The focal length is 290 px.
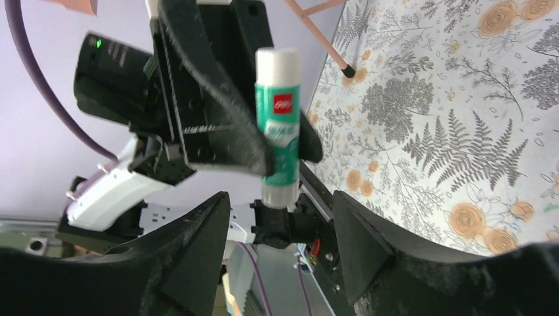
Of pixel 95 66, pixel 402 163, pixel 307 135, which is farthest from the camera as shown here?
pixel 402 163

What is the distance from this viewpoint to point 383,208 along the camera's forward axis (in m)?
0.445

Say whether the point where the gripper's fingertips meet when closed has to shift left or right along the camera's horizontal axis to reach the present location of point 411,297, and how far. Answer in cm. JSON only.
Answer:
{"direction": "right", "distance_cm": 2.7}

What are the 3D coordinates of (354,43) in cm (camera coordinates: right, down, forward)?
(14.9, -24.2, 58.5)

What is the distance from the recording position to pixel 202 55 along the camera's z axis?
15.1cm

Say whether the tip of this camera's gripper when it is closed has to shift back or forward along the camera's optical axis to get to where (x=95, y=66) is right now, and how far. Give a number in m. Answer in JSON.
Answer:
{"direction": "forward", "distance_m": 0.067}

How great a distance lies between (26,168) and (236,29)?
0.749m

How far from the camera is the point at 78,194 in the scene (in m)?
0.398

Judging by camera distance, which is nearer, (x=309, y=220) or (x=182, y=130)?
(x=182, y=130)

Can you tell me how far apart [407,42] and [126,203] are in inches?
18.96

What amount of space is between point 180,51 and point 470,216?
34.1cm

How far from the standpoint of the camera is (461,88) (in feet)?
1.169

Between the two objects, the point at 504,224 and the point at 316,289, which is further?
the point at 316,289

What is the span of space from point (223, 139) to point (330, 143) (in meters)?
0.475

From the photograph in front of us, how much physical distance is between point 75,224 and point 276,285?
49.4cm

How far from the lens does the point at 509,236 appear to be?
11.22 inches

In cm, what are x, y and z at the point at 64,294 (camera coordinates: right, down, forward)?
(-3.2, 2.0, 4.2)

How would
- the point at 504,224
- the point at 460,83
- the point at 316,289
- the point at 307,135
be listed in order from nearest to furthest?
the point at 307,135 < the point at 504,224 < the point at 460,83 < the point at 316,289

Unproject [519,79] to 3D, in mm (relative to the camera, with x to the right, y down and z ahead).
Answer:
(251, -87, 298)

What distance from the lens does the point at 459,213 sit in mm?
333

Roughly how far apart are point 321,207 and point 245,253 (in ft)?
1.555

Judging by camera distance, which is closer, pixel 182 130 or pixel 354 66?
pixel 182 130

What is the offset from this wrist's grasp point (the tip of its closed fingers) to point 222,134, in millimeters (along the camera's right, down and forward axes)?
(-32, -33, 5)

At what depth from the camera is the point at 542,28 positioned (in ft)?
0.942

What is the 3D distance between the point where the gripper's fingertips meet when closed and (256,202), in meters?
0.396

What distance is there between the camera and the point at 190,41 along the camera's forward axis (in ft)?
0.499

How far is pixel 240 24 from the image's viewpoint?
0.579 feet
